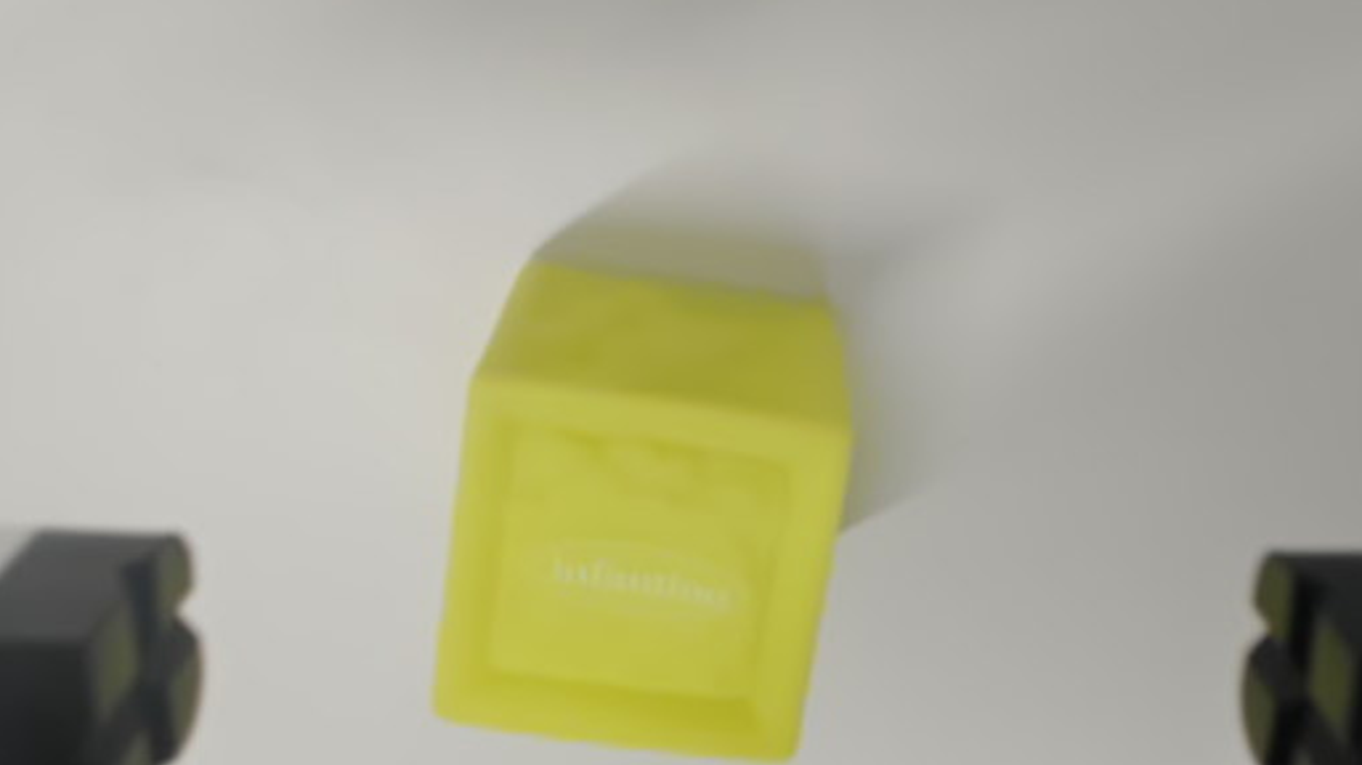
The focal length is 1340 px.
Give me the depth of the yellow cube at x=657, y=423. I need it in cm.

About 19 centimeters

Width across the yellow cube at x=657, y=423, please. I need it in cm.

About 5 centimeters

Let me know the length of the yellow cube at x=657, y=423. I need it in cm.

About 8 centimeters

